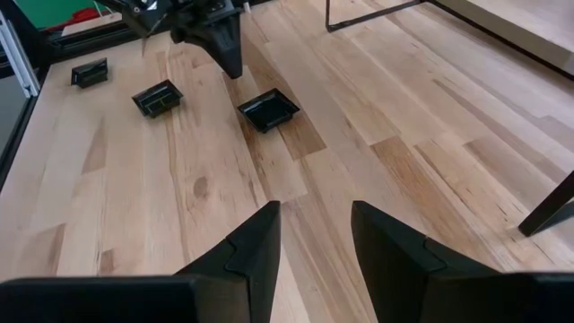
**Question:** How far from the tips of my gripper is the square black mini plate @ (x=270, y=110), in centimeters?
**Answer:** From the end effector fingertips to the square black mini plate @ (x=270, y=110) it is 29.0 centimetres.

